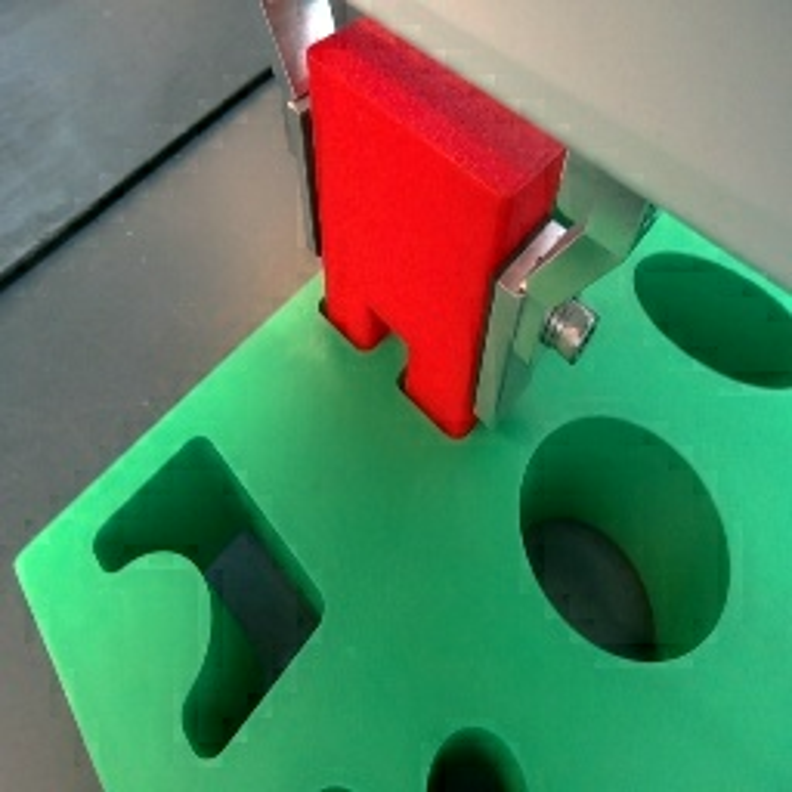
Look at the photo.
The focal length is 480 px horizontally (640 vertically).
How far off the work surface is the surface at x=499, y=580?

about 4.8 cm

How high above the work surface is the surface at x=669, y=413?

about 4.7 cm

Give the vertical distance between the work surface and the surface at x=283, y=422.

about 5.0 cm

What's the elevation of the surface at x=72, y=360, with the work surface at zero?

about 0.0 cm

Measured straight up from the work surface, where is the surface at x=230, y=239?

about 0.0 cm

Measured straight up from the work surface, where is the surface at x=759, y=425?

about 4.7 cm

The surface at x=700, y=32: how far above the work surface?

about 14.4 cm

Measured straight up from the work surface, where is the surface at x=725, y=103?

about 13.9 cm

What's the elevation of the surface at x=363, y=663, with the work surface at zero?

about 5.0 cm

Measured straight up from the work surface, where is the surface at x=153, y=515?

about 4.3 cm

